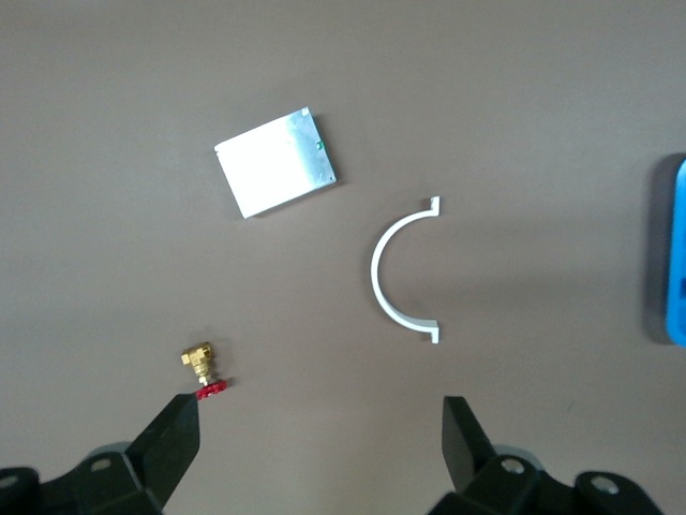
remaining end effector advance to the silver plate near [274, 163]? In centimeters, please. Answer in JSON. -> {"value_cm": 38.1}
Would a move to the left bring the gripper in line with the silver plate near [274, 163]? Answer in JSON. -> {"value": true}
